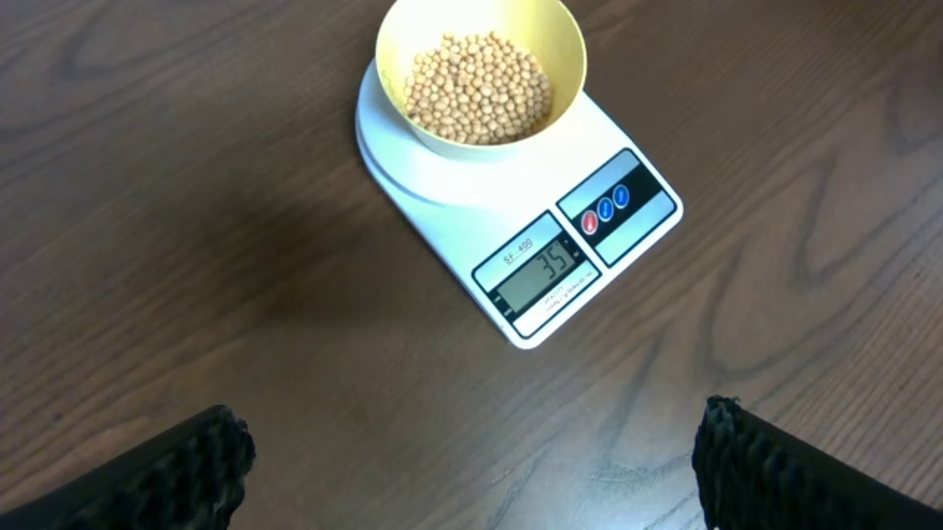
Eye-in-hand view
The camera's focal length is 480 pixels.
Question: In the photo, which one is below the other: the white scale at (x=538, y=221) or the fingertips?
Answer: The fingertips

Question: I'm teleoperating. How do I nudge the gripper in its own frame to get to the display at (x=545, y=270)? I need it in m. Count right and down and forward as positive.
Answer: 0.045, 0.065, 0.202

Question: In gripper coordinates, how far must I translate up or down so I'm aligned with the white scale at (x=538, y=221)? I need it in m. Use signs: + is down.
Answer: 0.039

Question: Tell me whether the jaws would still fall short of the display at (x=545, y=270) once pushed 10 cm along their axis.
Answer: Yes

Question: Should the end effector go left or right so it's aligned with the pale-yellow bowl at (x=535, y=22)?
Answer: right

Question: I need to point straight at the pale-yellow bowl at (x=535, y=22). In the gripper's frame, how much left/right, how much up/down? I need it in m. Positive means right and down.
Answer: 0.037, -0.077

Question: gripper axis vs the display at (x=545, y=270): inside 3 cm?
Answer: No

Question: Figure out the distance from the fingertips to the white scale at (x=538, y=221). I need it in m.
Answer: 0.227

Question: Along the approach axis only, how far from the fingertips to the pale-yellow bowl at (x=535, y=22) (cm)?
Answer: 26.3

